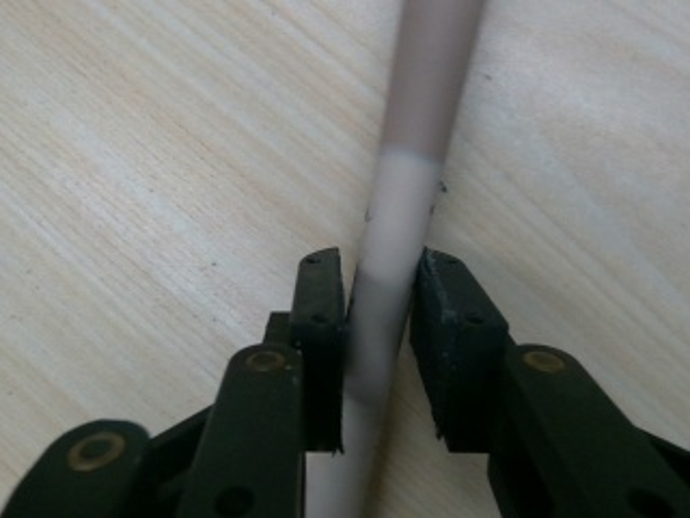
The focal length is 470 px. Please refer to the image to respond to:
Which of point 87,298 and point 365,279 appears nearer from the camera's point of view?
point 365,279

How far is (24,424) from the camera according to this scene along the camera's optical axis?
131 mm

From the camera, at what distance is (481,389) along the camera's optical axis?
0.075 m

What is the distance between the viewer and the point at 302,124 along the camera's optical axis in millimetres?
119

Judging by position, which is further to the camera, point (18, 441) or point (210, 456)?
point (18, 441)

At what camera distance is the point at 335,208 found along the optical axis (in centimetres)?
11.9

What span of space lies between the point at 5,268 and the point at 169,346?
5.3 centimetres

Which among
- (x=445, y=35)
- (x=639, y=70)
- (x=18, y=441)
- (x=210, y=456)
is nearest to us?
(x=210, y=456)

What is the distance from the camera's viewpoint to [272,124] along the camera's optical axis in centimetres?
12.0

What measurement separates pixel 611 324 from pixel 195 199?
109 mm

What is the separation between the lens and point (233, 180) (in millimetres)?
121

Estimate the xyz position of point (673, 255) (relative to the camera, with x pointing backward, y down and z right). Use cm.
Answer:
(-11.2, -0.1, 7.8)

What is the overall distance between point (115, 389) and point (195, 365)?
24 millimetres

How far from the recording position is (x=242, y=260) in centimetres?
12.2

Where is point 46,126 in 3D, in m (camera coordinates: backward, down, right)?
(-0.126, -0.036, -0.082)

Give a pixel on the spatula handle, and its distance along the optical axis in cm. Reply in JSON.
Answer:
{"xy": [393, 268], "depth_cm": 8.9}

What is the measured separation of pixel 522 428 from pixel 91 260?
11.5 cm

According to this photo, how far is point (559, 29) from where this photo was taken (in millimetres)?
112
